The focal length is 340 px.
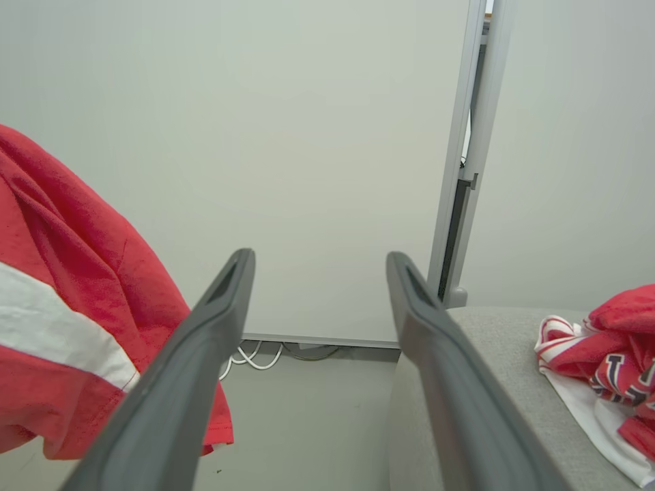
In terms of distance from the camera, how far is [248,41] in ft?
1.98

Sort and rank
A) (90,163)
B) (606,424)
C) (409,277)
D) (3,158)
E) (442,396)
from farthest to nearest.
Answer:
(90,163), (606,424), (3,158), (409,277), (442,396)

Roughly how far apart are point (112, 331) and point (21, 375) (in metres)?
0.05

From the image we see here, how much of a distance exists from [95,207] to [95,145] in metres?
0.64

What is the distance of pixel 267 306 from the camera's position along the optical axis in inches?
31.87

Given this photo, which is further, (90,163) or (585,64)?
(90,163)

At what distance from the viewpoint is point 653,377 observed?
228 mm

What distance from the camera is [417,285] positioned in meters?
0.09

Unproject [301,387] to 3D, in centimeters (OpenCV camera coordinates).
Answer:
(-6.2, 33.5, 78.8)

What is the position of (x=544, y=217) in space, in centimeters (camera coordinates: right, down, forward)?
(44.8, -5.8, 69.1)

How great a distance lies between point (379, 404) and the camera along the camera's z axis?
0.75 metres

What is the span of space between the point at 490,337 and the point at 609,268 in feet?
1.71

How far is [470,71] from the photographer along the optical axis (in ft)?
1.98

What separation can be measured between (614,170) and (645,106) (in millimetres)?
121

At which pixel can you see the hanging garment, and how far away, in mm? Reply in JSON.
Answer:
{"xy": [47, 273], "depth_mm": 172}

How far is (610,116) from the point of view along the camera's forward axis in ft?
1.99

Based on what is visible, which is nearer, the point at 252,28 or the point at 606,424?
the point at 606,424

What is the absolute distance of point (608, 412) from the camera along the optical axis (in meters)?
0.27
